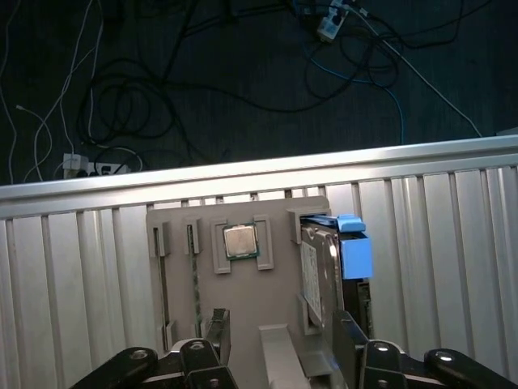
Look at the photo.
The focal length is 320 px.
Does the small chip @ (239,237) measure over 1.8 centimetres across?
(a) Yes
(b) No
(a)
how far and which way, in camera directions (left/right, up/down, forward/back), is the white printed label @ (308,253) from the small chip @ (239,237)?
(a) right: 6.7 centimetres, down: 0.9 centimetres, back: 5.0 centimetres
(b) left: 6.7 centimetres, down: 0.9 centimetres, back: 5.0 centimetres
(a)
